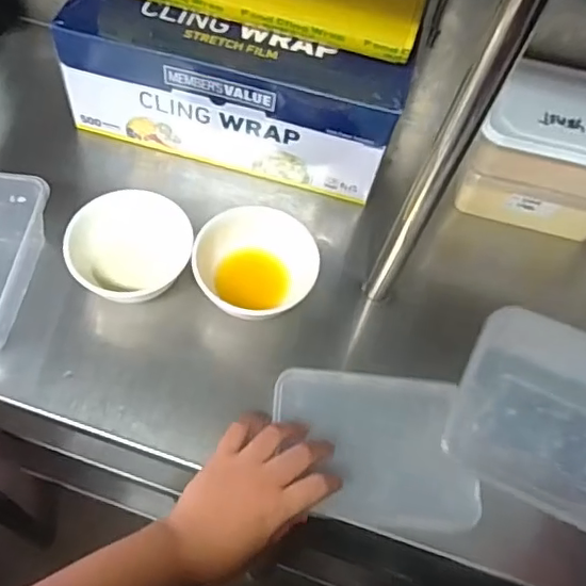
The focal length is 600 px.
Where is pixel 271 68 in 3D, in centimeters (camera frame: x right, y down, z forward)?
(-2.4, -21.8, 57.4)

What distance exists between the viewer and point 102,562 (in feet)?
1.390

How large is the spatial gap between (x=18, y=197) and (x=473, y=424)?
442mm

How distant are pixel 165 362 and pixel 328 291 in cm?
26.8

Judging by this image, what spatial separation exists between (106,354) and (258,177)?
0.265 m

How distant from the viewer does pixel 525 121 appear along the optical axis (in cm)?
59.0

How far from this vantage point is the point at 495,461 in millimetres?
488

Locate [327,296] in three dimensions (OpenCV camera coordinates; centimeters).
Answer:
(3.8, 0.3, 75.8)

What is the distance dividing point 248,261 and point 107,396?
0.184 metres

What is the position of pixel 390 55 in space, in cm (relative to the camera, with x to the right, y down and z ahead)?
(8.5, -21.5, 54.6)

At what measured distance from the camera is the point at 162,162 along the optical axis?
668mm

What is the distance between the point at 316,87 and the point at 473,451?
13.77 inches

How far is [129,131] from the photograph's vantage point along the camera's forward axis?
661 mm

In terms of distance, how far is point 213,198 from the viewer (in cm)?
68.0

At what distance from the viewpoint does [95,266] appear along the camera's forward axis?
57.2 cm

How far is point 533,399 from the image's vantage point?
0.485 meters

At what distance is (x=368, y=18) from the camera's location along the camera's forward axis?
529 mm
